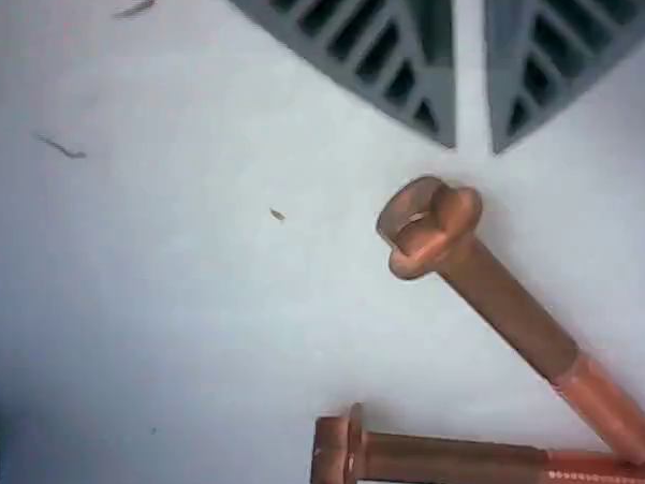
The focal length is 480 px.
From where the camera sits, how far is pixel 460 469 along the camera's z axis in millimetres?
137

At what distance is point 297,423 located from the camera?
154 mm

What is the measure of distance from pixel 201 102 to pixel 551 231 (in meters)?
0.12

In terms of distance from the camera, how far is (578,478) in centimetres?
13.5

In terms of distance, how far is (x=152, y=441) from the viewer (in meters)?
0.16

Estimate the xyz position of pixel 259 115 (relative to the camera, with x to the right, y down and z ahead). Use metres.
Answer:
(-0.020, -0.041, 0.156)

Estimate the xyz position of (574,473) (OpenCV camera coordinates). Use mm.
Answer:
(71, 65, 136)

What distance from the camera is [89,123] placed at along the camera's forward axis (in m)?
0.16

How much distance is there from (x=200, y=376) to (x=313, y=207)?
0.07 metres

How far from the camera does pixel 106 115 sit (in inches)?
6.30

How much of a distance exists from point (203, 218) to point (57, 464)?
0.303 ft

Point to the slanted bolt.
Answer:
(502, 310)

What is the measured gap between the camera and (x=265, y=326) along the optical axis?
6.18 inches

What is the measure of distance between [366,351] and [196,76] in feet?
0.34

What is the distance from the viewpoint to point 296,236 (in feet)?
0.51
